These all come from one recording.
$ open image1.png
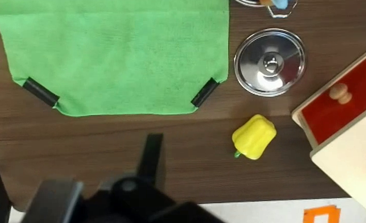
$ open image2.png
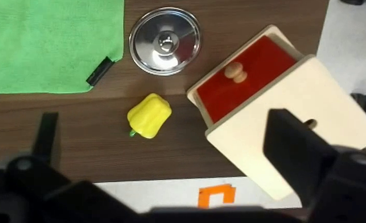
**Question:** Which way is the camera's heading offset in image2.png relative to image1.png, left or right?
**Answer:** Right

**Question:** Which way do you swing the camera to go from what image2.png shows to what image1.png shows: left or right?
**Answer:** Left

